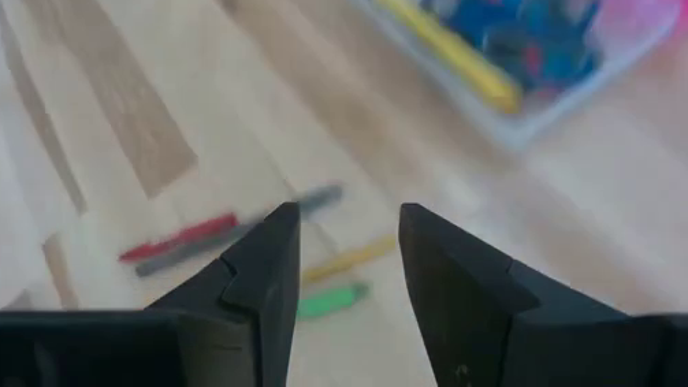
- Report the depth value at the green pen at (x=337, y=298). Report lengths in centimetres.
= 26.7
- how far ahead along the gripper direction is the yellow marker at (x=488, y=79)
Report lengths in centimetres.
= 18.7
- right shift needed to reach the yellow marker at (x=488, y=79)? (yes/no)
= Yes
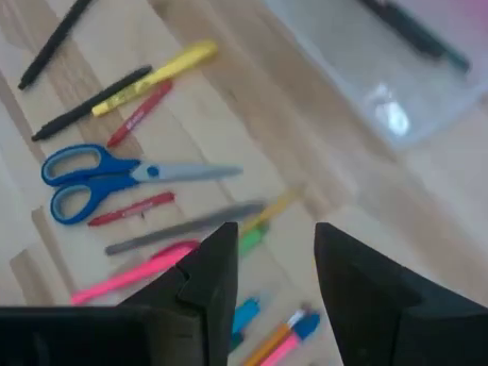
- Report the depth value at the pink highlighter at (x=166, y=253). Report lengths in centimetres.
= 29.6
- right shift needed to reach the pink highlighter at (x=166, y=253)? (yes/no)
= No
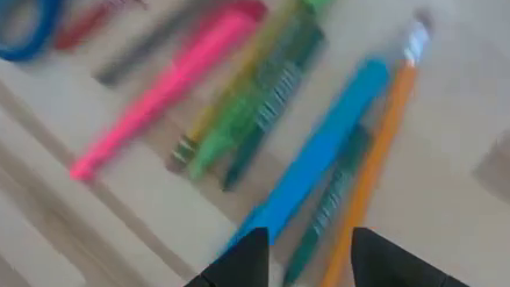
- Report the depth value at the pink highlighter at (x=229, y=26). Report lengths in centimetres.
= 17.4
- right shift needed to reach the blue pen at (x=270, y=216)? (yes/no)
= No
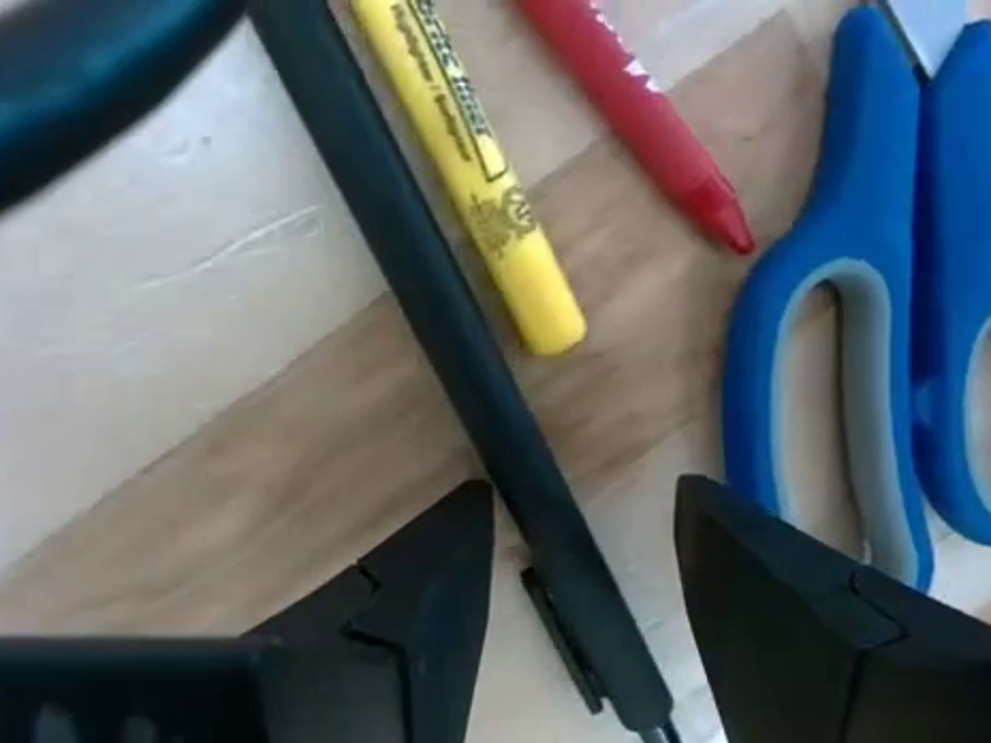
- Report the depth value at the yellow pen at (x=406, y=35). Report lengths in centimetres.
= 8.9
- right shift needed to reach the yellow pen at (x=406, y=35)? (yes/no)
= No
